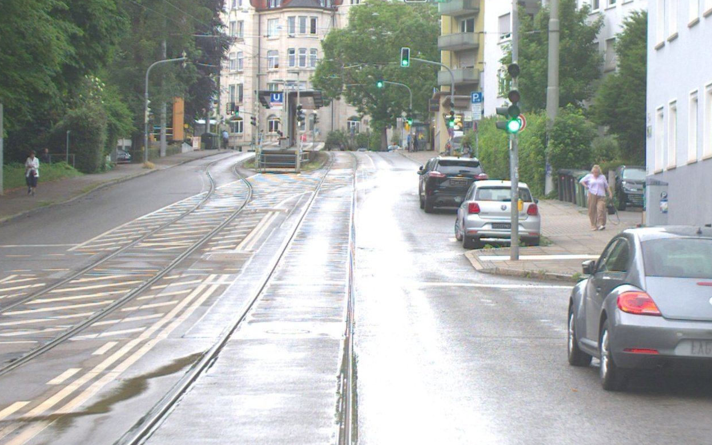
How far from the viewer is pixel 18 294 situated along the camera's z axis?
29.7 metres

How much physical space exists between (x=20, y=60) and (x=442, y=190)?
42.1ft

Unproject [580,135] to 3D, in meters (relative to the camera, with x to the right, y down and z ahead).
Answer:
(7.59, -2.90, 66.12)

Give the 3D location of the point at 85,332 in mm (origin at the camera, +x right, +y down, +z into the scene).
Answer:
(-3305, 1330, 23881)

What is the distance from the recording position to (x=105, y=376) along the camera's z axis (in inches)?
720

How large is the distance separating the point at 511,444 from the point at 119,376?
5.99 metres

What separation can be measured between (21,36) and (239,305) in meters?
33.1

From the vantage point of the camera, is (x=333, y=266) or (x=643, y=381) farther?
(x=333, y=266)

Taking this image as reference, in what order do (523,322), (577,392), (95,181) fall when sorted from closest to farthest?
(577,392), (523,322), (95,181)

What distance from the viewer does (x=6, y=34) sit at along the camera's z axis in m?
55.4

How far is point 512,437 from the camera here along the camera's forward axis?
1358 centimetres

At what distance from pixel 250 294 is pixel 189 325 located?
539 cm

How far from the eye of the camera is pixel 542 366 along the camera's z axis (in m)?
19.6

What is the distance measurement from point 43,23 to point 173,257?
63.0 ft

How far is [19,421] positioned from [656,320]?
5.75 metres

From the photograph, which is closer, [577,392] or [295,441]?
[295,441]

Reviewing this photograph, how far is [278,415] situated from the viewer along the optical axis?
49.1ft

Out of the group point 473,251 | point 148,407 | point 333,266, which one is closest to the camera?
point 148,407

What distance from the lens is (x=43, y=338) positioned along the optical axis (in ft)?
73.8

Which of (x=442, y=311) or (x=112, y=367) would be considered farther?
(x=442, y=311)

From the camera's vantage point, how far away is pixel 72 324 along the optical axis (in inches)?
957

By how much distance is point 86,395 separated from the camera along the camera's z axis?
16621mm

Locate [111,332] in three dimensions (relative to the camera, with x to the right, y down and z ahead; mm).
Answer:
(-2970, 1320, 23693)
